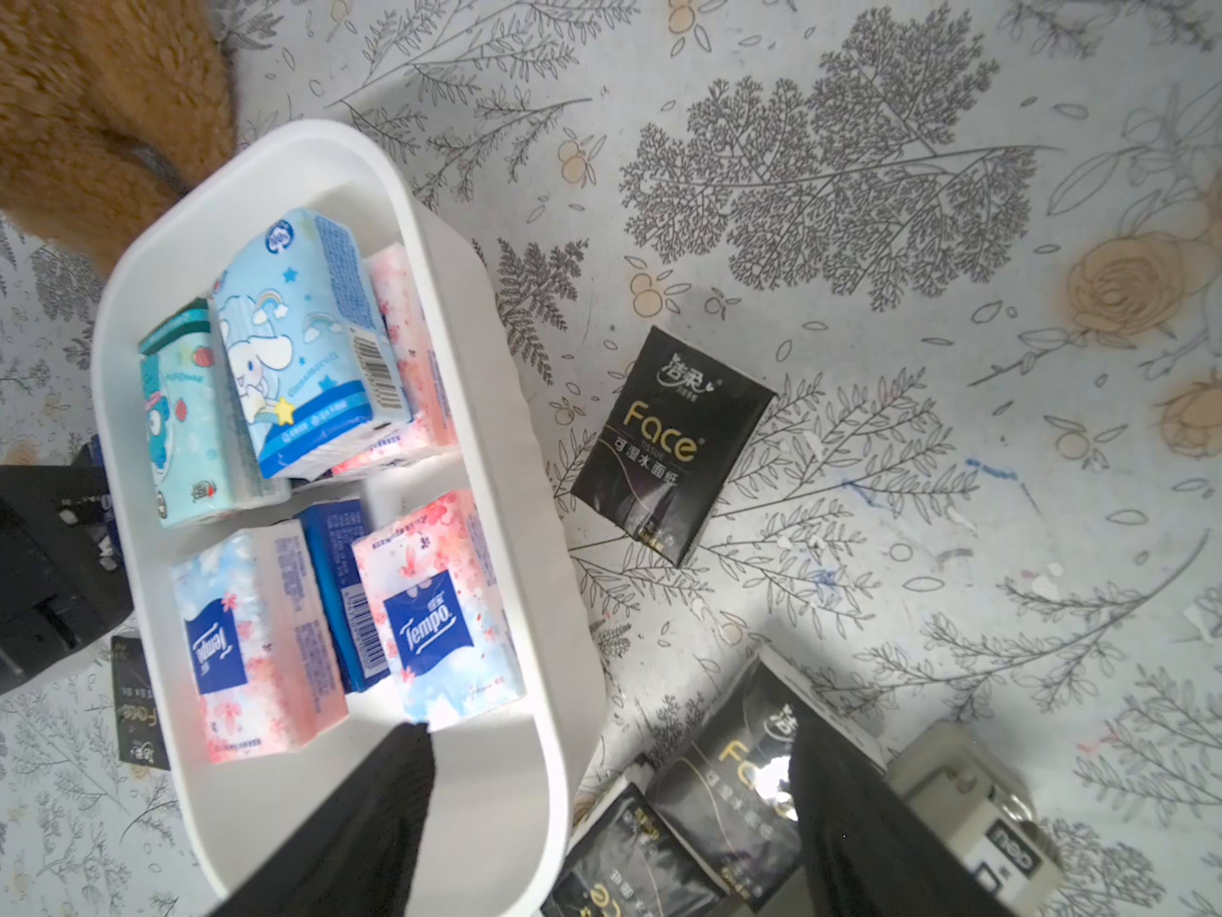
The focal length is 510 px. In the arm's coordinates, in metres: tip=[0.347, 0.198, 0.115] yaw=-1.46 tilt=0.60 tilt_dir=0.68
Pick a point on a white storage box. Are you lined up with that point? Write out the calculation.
White storage box: pixel (513, 759)
Spot straight below the gripper: (707, 614)
Error right in the picture ~ -0.080 m
Error up in the picture ~ -0.062 m
Picture right, in the arm's axes = (cos(yaw), sin(yaw)) = (cos(-1.46), sin(-1.46)) = (0.111, -0.994)
Picture up, in the arm's axes = (-sin(yaw), cos(yaw)) = (0.994, 0.111)
Move = error right * picture right + error up * picture up = -0.080 * (0.111, -0.994) + (-0.062) * (0.994, 0.111) = (-0.071, 0.073) m
Goal = tip + move = (0.347, 0.198) + (-0.071, 0.073) = (0.276, 0.271) m
Distance to move = sqrt((-0.071)**2 + 0.073**2) = 0.102 m
Lined up (within 0.02 m)? 0.102 >= 0.02, so no
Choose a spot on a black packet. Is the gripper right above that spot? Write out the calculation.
Black packet: pixel (686, 412)
Spot straight below the gripper: (707, 614)
Error right in the picture ~ -0.002 m
Error up in the picture ~ 0.067 m
Picture right, in the arm's axes = (cos(yaw), sin(yaw)) = (cos(-1.46), sin(-1.46)) = (0.111, -0.994)
Picture up, in the arm's axes = (-sin(yaw), cos(yaw)) = (0.994, 0.111)
Move = error right * picture right + error up * picture up = -0.002 * (0.111, -0.994) + 0.067 * (0.994, 0.111) = (0.066, 0.009) m
Goal = tip + move = (0.347, 0.198) + (0.066, 0.009) = (0.413, 0.207) m
Distance to move = sqrt(0.066**2 + 0.009**2) = 0.067 m
Lined up (within 0.02 m)? 0.067 >= 0.02, so no
